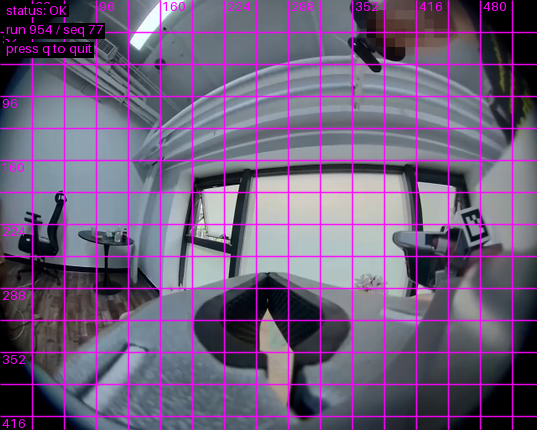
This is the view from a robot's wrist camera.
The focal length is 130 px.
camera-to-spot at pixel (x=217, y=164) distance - 1.3 m
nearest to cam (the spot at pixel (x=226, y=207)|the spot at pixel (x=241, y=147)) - the spot at pixel (x=241, y=147)
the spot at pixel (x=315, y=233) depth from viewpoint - 1.1 m
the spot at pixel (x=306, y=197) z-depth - 1.2 m
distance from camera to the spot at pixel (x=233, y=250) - 1.2 m
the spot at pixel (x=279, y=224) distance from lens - 1.2 m
